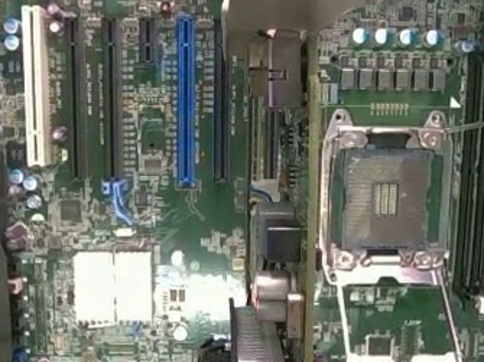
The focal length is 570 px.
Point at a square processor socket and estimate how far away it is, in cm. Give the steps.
Pixel: (385, 183)
Edge pixels: (385, 149), (385, 248)
Span in pixels = 248 - 149 = 99 px
Actual span ≈ 5.8 cm
Depth = focal length * actual span / span in pixels = 570 * 5.8 / 99 = 33.4 cm
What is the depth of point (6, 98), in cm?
31.7
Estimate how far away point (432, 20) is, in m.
0.318
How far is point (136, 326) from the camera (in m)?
0.337
